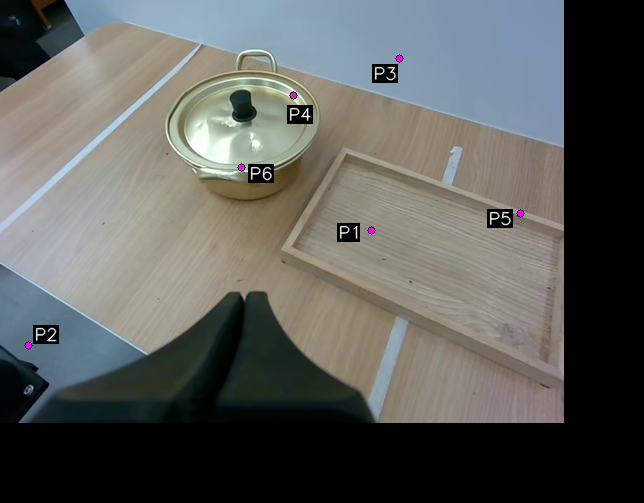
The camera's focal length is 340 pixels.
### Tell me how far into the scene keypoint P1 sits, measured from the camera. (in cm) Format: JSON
{"value_cm": 37.2}

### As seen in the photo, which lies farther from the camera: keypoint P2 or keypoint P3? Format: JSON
{"value": "keypoint P2"}

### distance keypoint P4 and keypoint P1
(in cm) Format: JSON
{"value_cm": 18.2}

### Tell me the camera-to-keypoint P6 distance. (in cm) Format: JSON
{"value_cm": 33.8}

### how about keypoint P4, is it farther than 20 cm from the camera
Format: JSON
{"value": true}

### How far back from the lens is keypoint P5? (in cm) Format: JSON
{"value_cm": 35.9}

